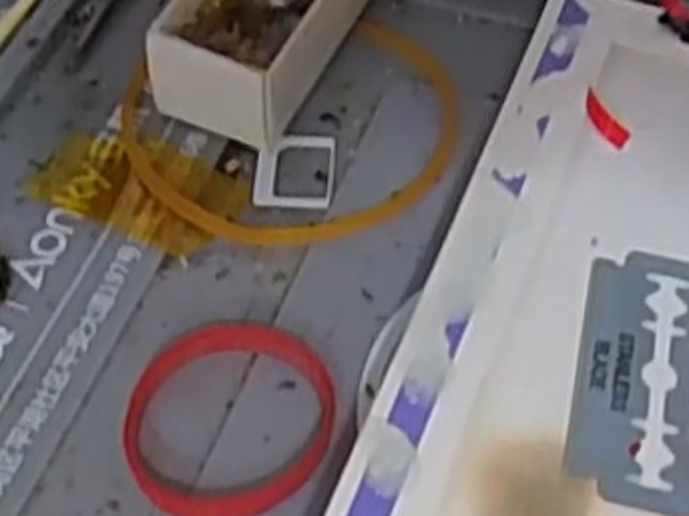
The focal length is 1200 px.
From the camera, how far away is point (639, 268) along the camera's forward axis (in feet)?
0.568

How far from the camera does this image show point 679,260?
0.175 metres

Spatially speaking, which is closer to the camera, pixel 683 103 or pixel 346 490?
pixel 346 490

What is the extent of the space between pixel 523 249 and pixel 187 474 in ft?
0.188

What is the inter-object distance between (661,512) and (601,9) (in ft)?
0.311

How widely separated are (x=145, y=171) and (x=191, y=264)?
0.019 meters

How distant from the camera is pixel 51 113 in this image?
0.204 meters

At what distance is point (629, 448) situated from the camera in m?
0.153

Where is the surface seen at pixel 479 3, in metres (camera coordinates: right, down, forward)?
(0.024, -0.045, 0.222)

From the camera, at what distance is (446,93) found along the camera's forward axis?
21.0cm

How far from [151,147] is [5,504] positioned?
6.6 centimetres

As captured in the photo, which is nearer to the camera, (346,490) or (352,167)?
(346,490)

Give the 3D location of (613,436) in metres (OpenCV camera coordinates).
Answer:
(0.035, 0.023, 0.154)

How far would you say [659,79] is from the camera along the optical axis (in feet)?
0.651

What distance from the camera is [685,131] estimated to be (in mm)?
192

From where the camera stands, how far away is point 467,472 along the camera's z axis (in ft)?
0.488

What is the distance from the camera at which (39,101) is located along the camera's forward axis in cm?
20.6

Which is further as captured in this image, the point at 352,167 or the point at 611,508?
the point at 352,167

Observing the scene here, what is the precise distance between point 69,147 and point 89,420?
0.052m

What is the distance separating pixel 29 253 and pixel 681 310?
0.320 feet

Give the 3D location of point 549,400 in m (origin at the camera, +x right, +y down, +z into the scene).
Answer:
(0.027, 0.019, 0.156)
